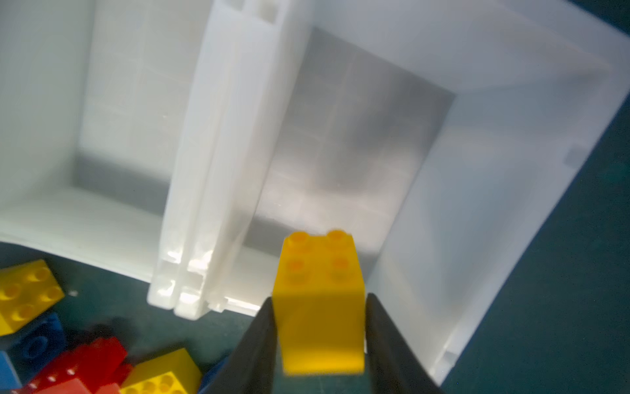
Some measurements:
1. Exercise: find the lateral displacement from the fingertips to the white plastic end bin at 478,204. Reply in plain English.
0.074 meters to the right, roughly.
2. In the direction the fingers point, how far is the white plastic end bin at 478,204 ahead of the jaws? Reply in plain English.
Looks like 0.025 meters.
